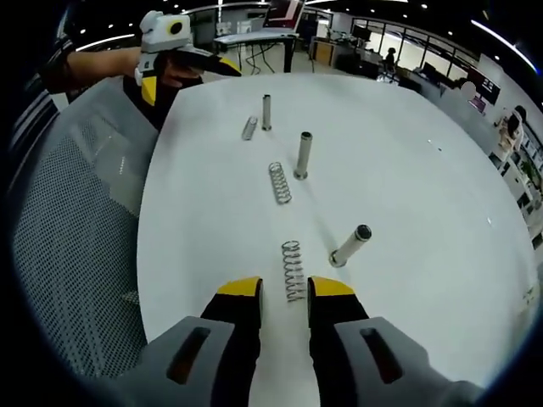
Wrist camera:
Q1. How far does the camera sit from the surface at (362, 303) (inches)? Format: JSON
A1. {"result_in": 4.9}

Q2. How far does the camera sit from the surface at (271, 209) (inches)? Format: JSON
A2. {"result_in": 7.1}

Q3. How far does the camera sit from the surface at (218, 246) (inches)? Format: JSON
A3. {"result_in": 6.1}

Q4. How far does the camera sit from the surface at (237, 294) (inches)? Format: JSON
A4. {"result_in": 3.5}

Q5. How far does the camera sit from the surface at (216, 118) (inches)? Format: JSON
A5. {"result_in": 11.8}

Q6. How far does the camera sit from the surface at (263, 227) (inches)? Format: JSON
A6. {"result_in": 6.6}

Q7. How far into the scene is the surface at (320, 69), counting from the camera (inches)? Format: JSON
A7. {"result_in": 132.7}

